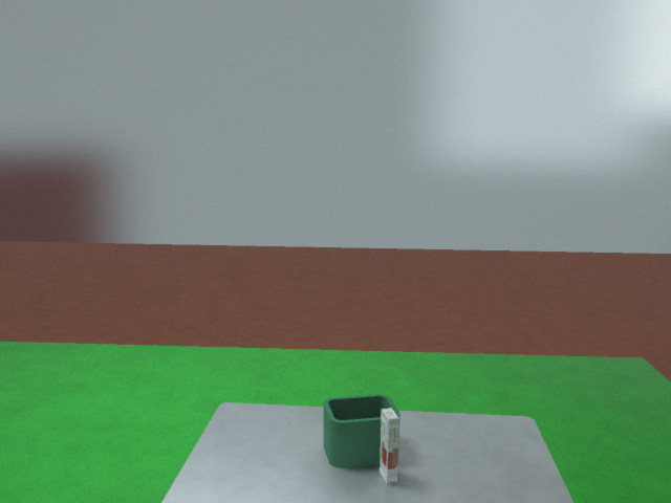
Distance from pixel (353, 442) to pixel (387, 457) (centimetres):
6.2
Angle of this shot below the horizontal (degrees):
12
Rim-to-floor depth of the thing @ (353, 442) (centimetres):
6.4
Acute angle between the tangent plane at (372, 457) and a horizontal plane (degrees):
90
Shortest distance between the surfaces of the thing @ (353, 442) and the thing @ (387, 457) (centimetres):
1.9
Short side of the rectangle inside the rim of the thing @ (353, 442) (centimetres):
7.0
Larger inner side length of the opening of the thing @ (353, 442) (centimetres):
9.1
